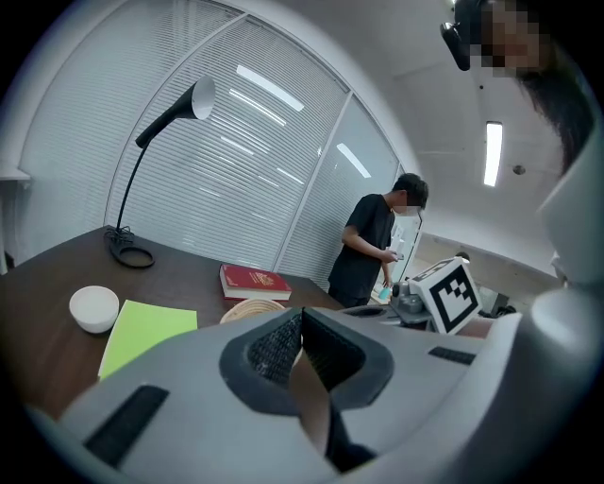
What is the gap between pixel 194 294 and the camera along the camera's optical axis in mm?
352

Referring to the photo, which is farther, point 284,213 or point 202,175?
point 284,213

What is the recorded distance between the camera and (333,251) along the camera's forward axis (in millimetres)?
1204

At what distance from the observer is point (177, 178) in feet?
1.713

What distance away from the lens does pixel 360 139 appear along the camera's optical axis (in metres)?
1.062

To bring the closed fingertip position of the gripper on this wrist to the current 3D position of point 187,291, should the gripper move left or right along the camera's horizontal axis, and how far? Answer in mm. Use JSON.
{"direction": "left", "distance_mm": 349}

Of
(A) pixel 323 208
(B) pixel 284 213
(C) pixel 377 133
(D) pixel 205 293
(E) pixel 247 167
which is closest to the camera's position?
(D) pixel 205 293

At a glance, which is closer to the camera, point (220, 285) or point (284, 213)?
point (220, 285)

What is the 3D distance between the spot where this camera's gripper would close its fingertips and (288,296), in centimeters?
49.5

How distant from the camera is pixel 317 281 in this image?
46.88 inches

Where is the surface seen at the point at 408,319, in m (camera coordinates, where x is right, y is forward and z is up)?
(0.107, 0.113, -0.080)

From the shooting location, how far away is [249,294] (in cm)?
46.0

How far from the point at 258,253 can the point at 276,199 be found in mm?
349

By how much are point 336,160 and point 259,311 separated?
3.585ft

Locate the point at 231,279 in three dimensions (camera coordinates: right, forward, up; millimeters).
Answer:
(-239, 447, -133)

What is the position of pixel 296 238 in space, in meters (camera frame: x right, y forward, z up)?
(-0.036, 0.980, 0.012)

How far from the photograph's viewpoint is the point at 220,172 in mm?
628

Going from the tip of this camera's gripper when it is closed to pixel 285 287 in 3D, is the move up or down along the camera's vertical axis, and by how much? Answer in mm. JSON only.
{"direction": "down", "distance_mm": 144}

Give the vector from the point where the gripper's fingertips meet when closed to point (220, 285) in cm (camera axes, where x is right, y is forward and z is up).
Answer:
(-30.5, 35.4, -11.2)

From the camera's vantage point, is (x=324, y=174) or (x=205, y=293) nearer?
(x=205, y=293)

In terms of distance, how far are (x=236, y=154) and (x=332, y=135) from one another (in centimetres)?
70.3

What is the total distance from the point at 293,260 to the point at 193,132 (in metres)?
0.962

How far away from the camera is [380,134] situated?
119.6 centimetres

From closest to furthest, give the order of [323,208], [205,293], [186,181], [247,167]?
[205,293] < [186,181] < [247,167] < [323,208]

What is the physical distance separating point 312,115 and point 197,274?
3.722ft

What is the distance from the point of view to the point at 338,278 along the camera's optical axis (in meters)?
0.960

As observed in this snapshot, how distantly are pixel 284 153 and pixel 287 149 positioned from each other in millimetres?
33
